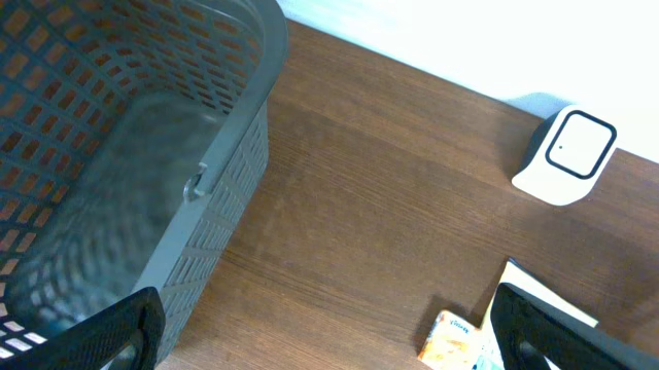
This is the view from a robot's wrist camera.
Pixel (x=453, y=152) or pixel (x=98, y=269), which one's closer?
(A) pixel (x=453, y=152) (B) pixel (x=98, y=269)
B
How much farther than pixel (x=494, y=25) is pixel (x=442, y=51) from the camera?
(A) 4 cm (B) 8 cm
B
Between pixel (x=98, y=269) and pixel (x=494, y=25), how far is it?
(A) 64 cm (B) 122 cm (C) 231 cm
A
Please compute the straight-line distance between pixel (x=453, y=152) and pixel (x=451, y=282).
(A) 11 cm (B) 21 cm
B
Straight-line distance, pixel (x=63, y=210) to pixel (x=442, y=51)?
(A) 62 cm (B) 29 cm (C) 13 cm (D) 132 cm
A
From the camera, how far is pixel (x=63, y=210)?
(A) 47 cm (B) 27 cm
A
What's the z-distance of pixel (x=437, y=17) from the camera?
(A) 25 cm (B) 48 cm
B
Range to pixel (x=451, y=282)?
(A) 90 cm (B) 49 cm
B
